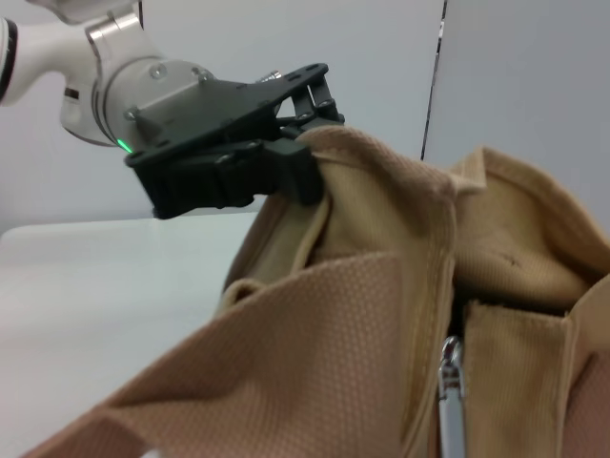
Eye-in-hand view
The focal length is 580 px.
Q: Check: the spot at column 24, row 59 nearer than 10 inches to camera? Yes or no?
A: No.
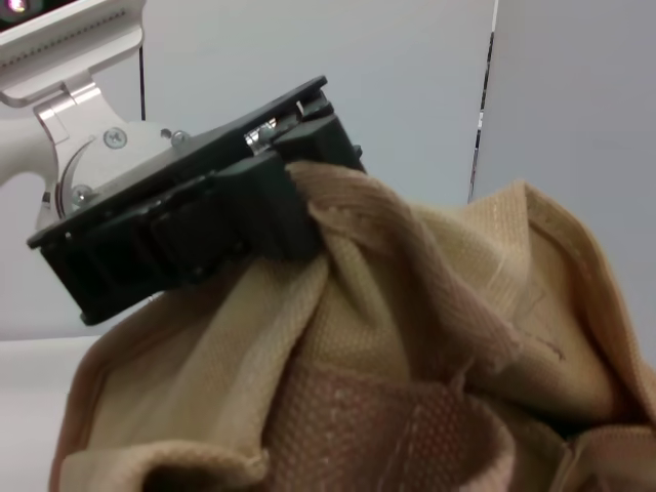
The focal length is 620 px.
Q: Check: the spot at column 503, row 44 nearer than 20 inches to camera? Yes or no?
A: No.
